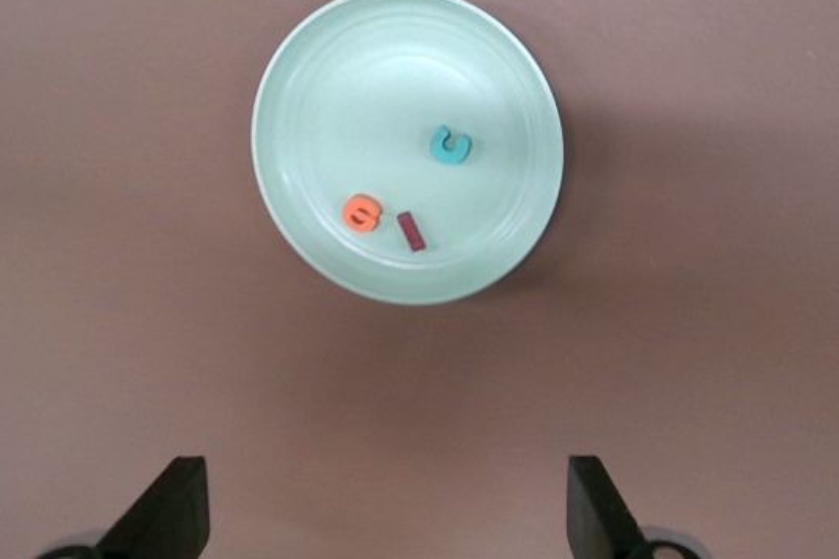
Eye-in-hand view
- Shift needed to aim at the green plate at (314, 120), excluding any forward motion?
A: right: 0.064 m, down: 0.118 m
B: right: 0.064 m, up: 0.118 m
C: left: 0.064 m, up: 0.118 m
D: left: 0.064 m, down: 0.118 m
- C
- How far away along the pointing direction is the green plate at (314, 120) from the gripper fingertips?
A: 1.167 m
B: 0.531 m
C: 0.241 m
- C
